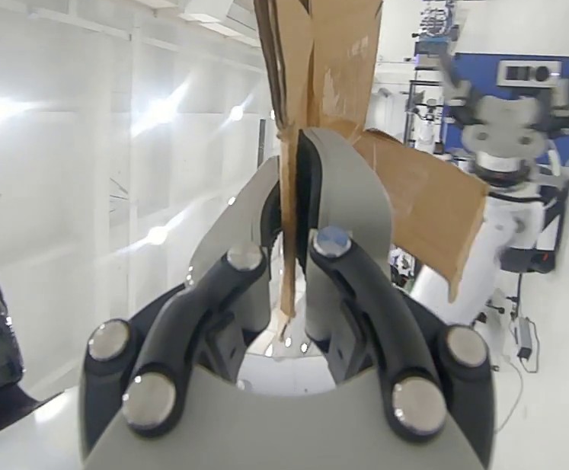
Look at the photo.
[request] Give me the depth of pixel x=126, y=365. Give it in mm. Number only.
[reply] 76
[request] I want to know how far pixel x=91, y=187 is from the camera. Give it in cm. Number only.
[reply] 490.2
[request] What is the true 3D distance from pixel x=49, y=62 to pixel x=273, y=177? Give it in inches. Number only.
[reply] 209.5
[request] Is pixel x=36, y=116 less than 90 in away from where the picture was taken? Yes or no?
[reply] No.
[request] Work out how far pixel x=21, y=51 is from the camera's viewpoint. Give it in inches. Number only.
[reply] 149.1
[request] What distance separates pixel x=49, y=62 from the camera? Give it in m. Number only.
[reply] 4.073
